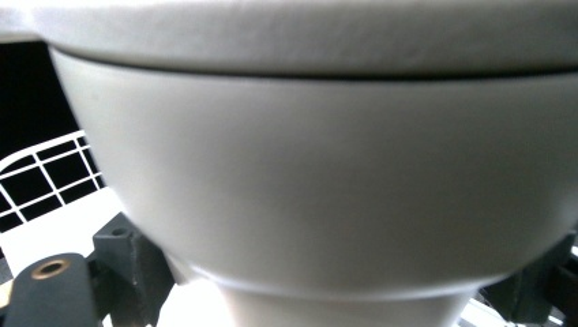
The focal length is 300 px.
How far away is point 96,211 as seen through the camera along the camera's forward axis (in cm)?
22.7

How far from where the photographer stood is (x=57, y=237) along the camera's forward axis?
0.671ft

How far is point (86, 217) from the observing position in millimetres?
222
